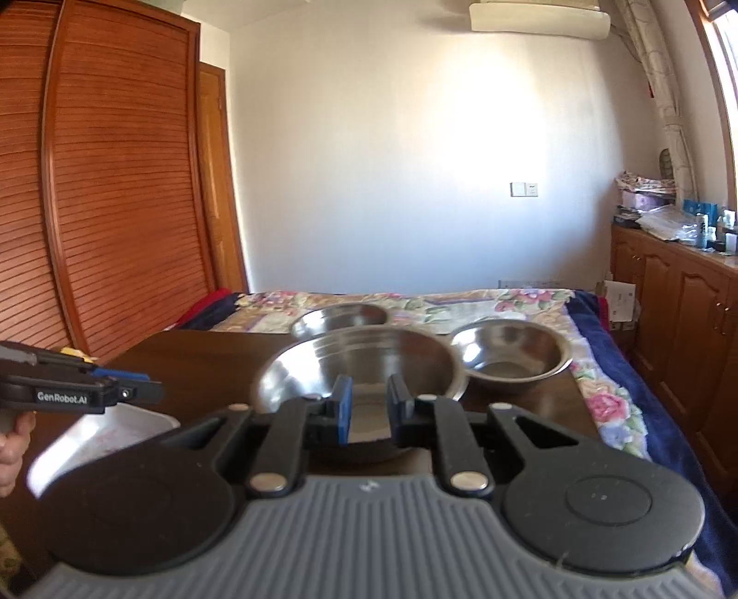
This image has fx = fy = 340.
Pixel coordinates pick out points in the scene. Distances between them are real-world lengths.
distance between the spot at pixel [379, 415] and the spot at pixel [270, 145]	2.267 m
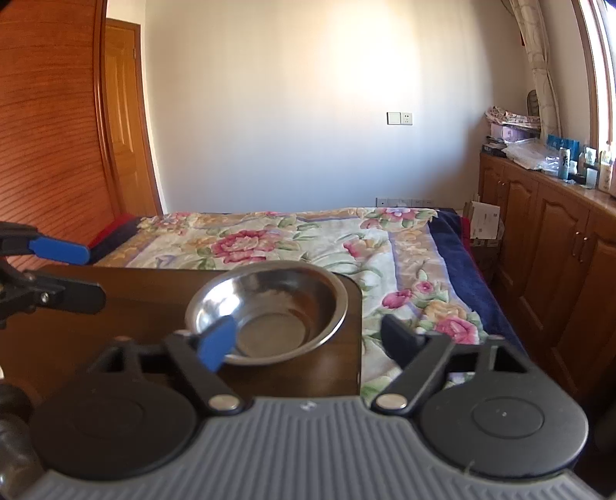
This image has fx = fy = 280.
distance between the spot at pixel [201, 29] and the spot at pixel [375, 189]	1.809 m
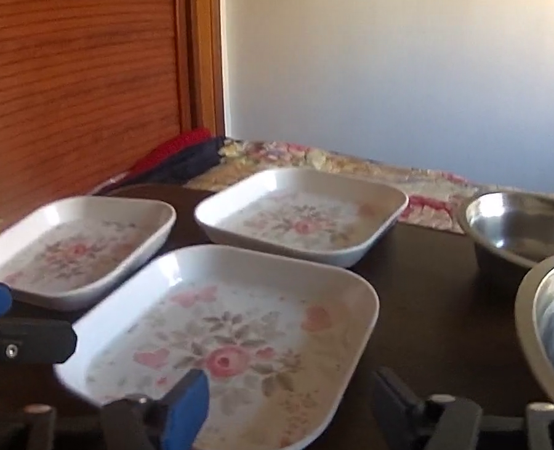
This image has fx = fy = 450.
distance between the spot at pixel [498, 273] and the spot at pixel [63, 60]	0.945 m
